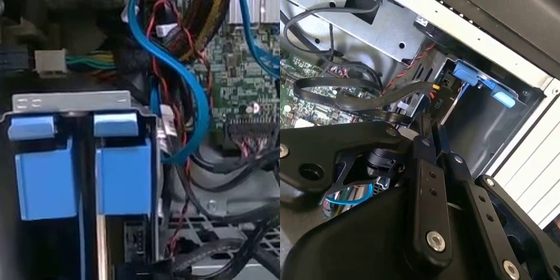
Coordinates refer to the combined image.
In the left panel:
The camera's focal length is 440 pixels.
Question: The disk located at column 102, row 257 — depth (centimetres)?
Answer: It's roughly 17.7 centimetres from the lens.

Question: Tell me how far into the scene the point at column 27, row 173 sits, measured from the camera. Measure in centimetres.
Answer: It's about 16.5 centimetres away.

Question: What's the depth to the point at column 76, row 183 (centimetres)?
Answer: I'd say 17.2 centimetres.

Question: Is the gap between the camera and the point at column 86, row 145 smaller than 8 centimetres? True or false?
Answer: False.

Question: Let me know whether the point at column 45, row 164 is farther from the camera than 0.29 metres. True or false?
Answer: False.

